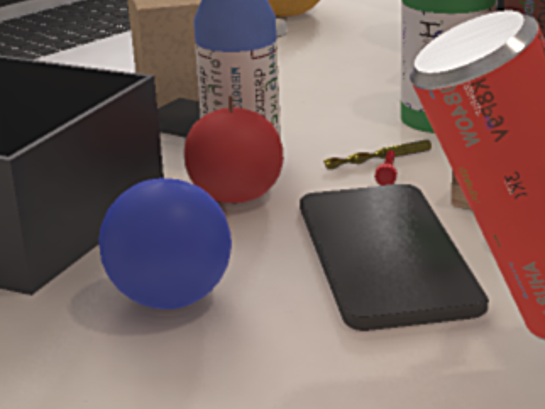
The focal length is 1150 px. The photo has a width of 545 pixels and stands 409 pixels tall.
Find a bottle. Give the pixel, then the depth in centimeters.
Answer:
(236,38), 71.0 centimeters

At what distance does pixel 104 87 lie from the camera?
0.712 metres

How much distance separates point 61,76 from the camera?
723 millimetres

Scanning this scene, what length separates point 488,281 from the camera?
60.8cm

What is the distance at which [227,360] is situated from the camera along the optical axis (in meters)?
0.548

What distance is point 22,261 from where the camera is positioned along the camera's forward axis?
0.608m

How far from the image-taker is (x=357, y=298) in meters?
0.581

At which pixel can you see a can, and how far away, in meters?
[522,174], 0.434 meters

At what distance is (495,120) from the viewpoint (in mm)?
425

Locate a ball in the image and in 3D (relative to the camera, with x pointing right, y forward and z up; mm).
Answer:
(165,244), at (-51, 557, -19)
